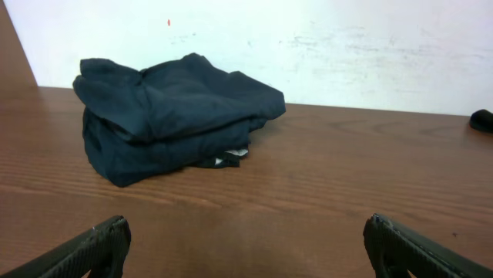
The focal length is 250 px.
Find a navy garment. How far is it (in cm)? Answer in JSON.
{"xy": [175, 112], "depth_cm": 29.6}
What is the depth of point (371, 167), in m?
0.41
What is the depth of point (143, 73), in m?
0.48
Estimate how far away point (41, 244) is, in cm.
26.4
